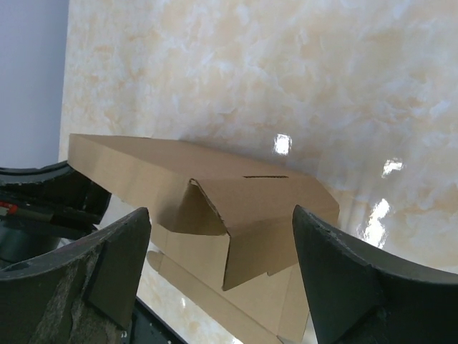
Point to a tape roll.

No tape roll in view, so I can't say.

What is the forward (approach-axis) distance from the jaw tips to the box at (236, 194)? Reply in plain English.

0.6 inches.

